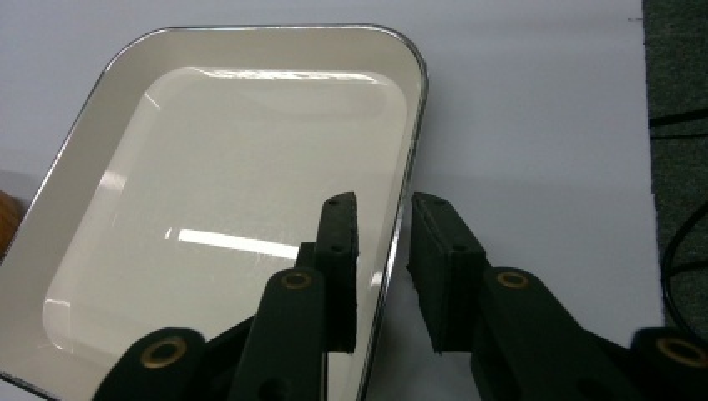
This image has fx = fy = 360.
1. Tell which is farther away: the spot at x=45, y=314 or the spot at x=44, y=134.
spot at x=44, y=134
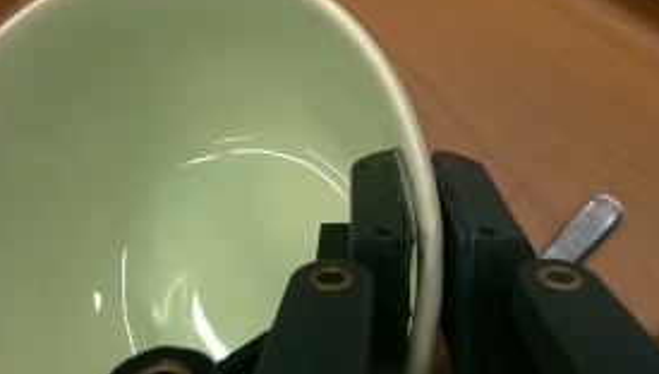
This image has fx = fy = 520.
2. Tell which is farther away: the spot at x=638, y=250 or the spot at x=391, y=32.
spot at x=391, y=32
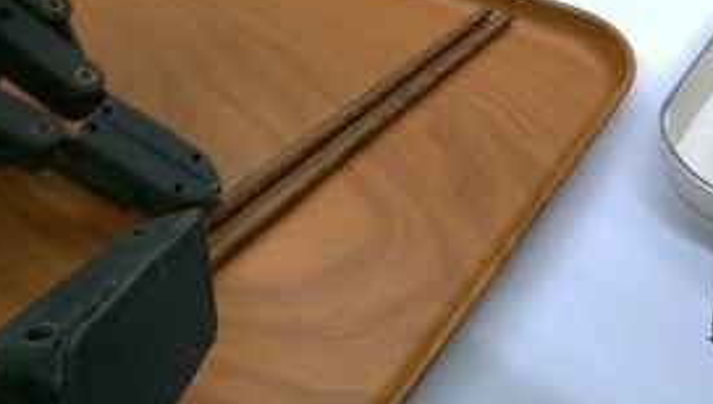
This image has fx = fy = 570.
3. Tell which is farther away: the spot at x=192, y=171 or the spot at x=562, y=53.
spot at x=562, y=53
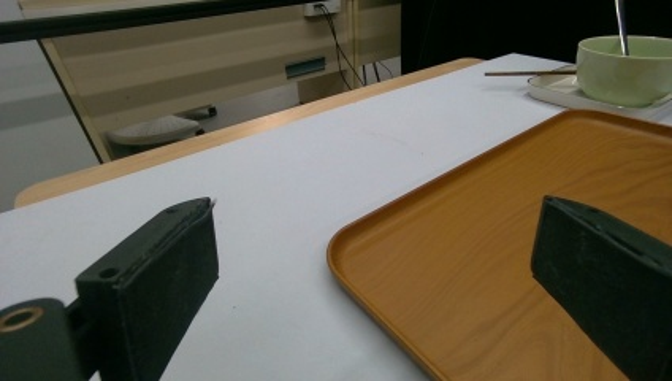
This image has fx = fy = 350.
4. Tell which is farther away: the spot at x=374, y=188 or the spot at x=652, y=305.
spot at x=374, y=188
